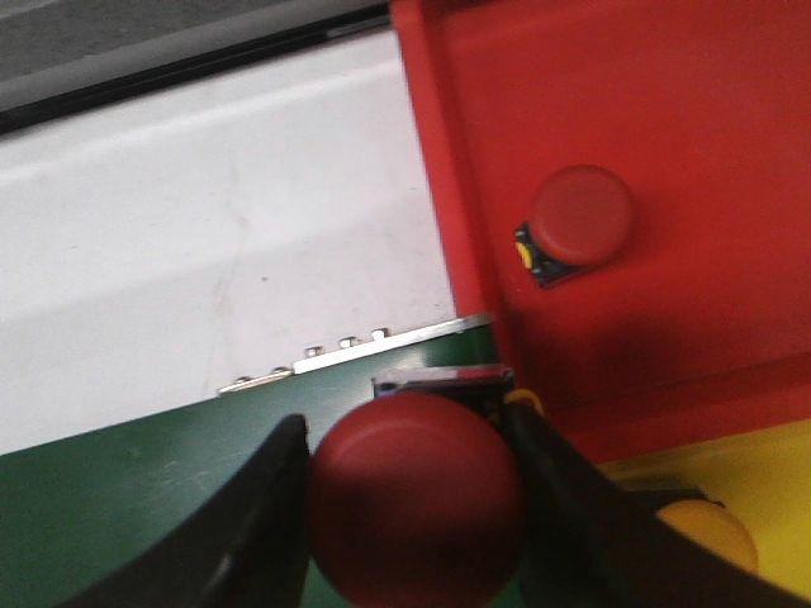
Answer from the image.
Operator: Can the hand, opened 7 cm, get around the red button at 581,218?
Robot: Yes.
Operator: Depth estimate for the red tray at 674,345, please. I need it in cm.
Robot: 28.1 cm.
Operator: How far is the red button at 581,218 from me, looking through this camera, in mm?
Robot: 219 mm.
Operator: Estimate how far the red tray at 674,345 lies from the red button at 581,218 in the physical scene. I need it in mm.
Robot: 99 mm.
